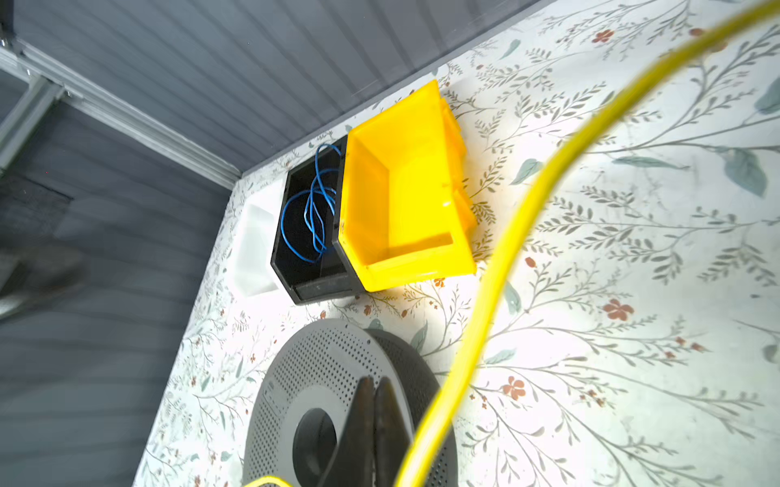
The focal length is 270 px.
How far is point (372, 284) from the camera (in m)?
0.29
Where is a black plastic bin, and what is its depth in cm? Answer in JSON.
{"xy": [326, 279], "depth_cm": 32.4}
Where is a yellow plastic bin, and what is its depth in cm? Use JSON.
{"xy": [407, 222], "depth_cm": 33.3}
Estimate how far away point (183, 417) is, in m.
0.50
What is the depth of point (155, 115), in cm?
64.1
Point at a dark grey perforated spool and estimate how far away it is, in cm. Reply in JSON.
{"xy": [331, 354], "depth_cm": 25.1}
